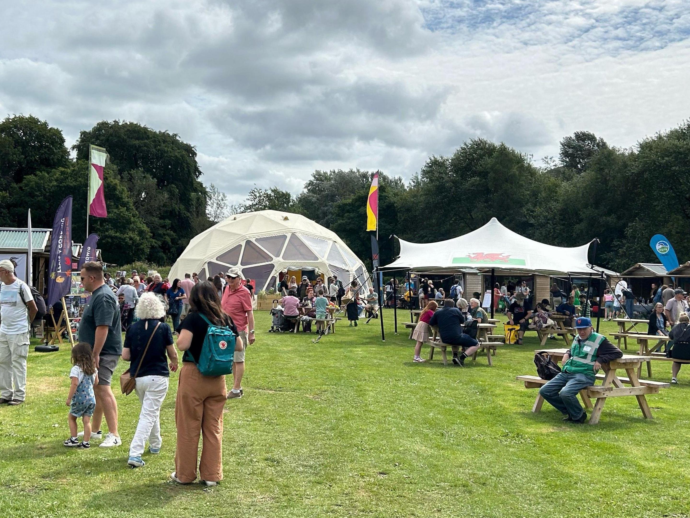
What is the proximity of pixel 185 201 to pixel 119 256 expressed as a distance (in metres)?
11.7

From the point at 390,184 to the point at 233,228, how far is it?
138ft

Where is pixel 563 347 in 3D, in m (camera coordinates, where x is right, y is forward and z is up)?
(5.36, 16.62, -2.17)

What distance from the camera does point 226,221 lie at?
1350 inches

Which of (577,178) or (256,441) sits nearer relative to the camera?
(256,441)

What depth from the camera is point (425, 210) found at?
167 ft

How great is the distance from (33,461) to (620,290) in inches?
1103

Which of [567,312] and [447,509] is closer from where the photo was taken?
[447,509]

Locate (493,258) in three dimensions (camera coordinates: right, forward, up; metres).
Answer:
(3.76, 17.08, 0.02)

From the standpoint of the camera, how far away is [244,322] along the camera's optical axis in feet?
28.5

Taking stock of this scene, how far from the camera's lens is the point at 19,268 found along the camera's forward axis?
47.7ft

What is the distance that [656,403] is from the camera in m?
9.36

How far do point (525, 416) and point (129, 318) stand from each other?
10278 millimetres

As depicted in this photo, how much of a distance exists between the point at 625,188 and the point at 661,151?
3633 millimetres

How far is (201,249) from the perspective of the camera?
104ft

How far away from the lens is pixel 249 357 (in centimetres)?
1293

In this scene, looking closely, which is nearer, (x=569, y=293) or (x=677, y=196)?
(x=569, y=293)

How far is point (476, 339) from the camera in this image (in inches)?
527

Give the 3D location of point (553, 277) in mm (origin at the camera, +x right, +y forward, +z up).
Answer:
(10093, 32814, -907)

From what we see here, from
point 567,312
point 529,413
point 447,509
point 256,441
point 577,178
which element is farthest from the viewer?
point 577,178

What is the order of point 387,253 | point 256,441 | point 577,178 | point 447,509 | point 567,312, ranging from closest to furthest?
point 447,509 < point 256,441 < point 567,312 < point 577,178 < point 387,253

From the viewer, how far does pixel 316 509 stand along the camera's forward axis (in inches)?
185

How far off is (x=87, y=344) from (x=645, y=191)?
39803mm
